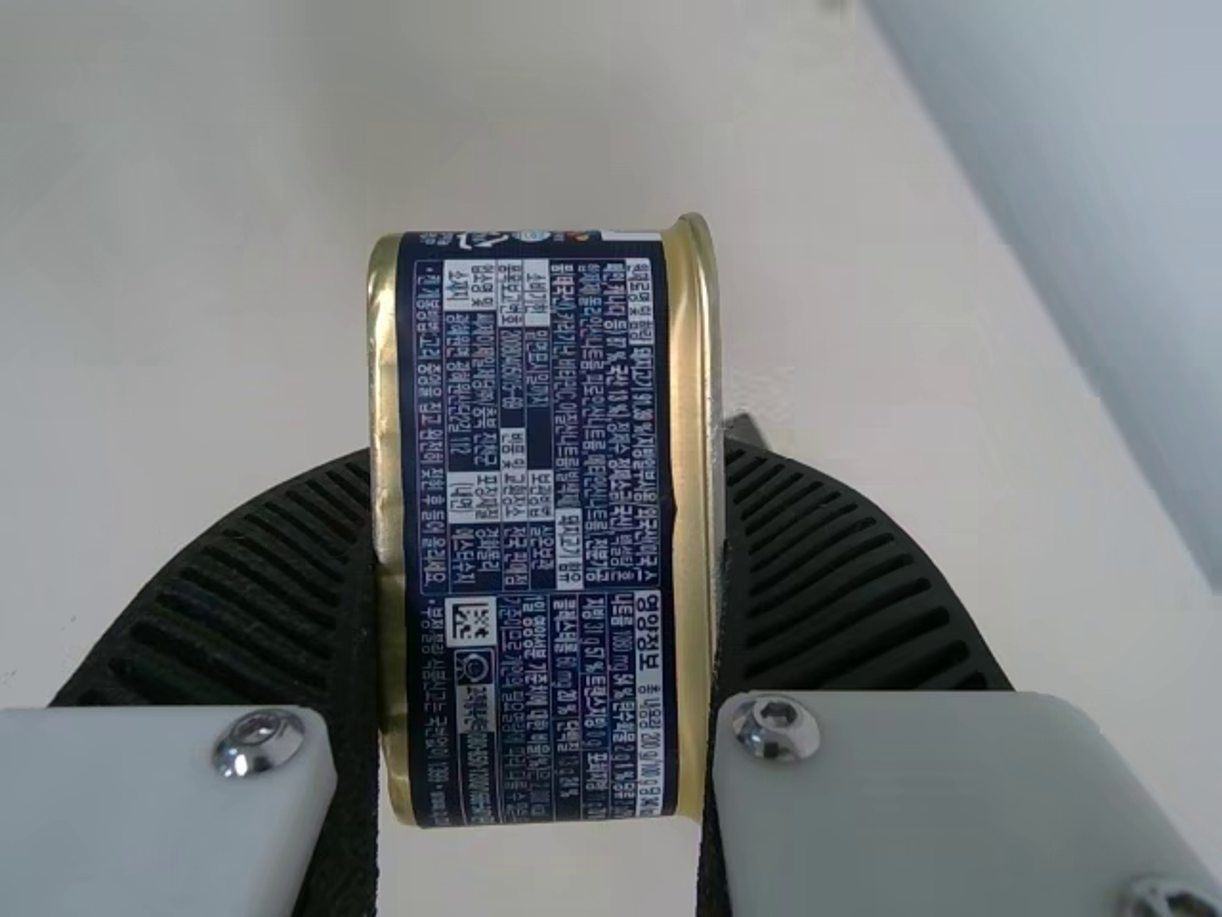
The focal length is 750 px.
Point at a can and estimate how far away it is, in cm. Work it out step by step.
Pixel: (545, 373)
Edge pixels: (540, 232), (557, 820)
Size in the image = √((557 − 540)² + (820 − 232)²) = 588 px
Physical size ≈ 7.5 cm
Distance = focal length × physical size ÷ size in the image = 750 × 7.5 ÷ 588 = 9.6 cm
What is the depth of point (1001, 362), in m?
0.396
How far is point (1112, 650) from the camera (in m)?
0.359
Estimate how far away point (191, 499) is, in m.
0.255
